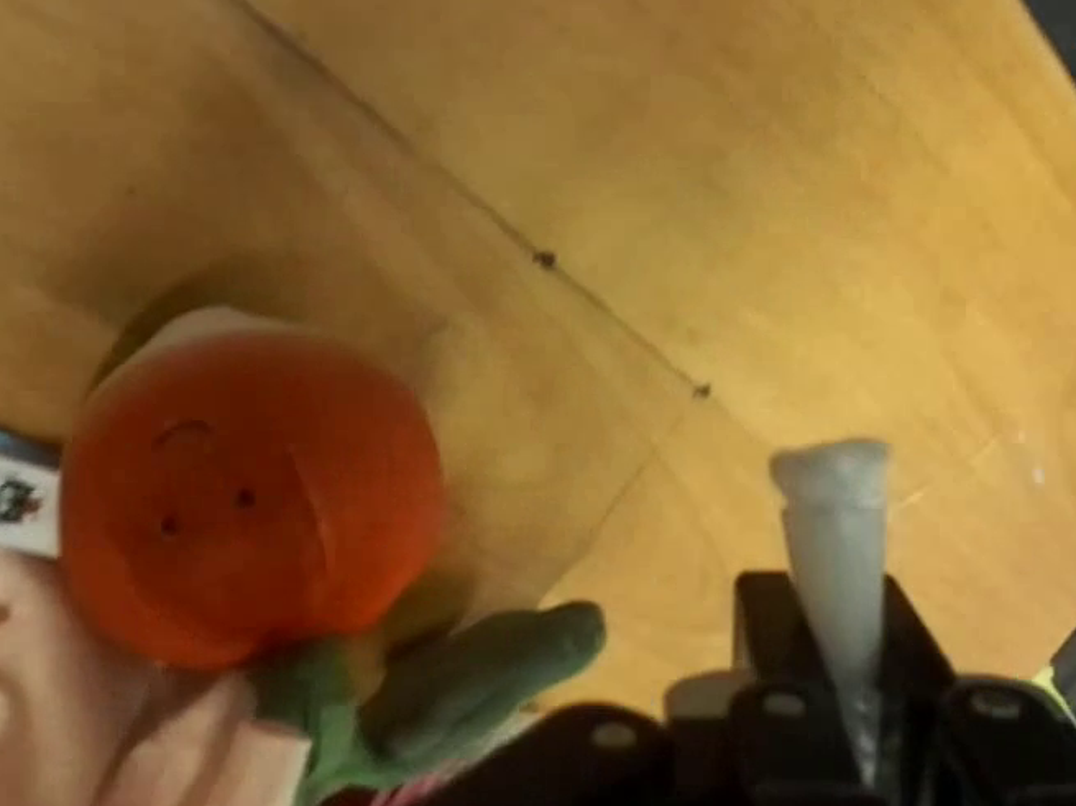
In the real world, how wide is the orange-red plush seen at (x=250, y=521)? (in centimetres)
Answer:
7.8
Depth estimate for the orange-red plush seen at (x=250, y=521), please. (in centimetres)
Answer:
23.5
